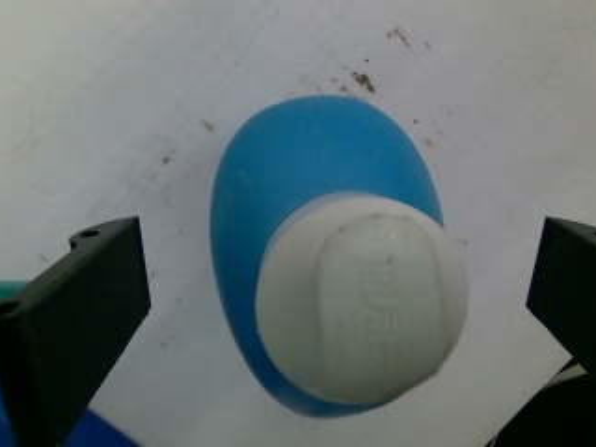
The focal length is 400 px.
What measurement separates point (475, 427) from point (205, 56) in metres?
0.301

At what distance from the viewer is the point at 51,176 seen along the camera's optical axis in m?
0.230

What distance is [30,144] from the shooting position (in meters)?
0.227

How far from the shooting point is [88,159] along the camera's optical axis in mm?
231

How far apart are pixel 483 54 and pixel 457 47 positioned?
17 millimetres

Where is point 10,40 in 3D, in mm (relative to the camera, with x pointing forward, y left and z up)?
(217, 156, 100)

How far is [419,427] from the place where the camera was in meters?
0.276

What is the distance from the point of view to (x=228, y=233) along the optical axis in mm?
82

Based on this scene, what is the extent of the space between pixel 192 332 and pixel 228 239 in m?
0.189

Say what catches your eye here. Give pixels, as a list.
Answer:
- blue bottle [317, 187]

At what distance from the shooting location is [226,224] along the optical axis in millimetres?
82

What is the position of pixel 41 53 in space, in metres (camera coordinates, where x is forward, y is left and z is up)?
(0.220, 0.140, 0.094)

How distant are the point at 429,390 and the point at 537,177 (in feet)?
0.514

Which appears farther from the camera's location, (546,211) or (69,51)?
(546,211)

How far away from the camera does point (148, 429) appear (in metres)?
0.259

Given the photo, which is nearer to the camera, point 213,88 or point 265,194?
point 265,194

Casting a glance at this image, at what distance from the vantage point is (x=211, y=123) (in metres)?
0.233

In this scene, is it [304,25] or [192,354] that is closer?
[304,25]
